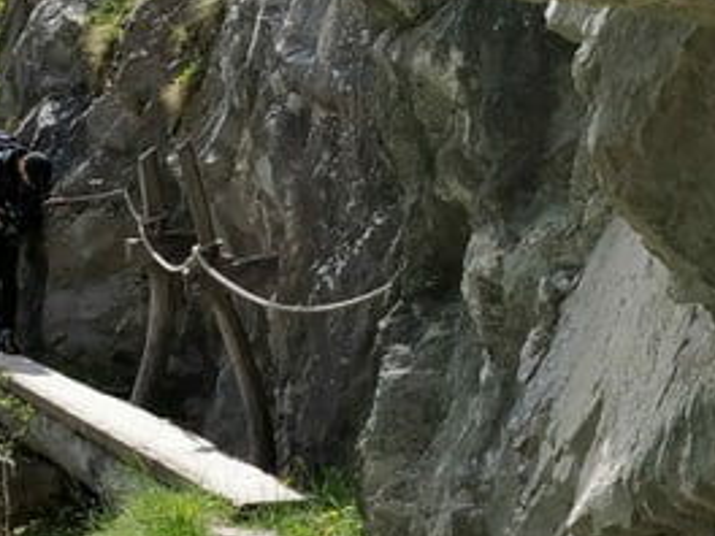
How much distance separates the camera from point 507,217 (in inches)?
354

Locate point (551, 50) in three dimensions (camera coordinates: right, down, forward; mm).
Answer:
(1072, -1213, 9210)

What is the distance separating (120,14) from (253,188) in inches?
275

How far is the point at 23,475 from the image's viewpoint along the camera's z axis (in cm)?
1530

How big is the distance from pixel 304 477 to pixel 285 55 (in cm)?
354

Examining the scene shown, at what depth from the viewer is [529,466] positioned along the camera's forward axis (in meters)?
8.11

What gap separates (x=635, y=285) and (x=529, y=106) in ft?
8.41

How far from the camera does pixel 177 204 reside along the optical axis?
54.1 feet

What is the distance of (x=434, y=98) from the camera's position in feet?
32.7

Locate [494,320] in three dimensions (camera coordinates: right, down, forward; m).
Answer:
(0.71, 0.27, 8.79)

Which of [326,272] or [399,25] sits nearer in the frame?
[399,25]

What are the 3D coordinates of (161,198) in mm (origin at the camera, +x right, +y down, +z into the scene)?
(-1975, -691, 16493)

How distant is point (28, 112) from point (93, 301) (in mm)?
3771

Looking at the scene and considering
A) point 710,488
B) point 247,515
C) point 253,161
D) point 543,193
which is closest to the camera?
point 710,488

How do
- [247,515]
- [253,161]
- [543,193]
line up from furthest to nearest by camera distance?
[253,161] > [247,515] > [543,193]

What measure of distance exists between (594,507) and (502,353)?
3020 millimetres

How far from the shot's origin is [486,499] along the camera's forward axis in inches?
350

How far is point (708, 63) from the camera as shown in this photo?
496cm

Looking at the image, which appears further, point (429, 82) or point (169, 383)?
point (169, 383)

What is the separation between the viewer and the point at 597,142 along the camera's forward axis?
17.2 ft

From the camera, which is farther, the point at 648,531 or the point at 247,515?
the point at 247,515

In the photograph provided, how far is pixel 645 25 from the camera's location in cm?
528

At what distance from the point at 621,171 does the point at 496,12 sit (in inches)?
177
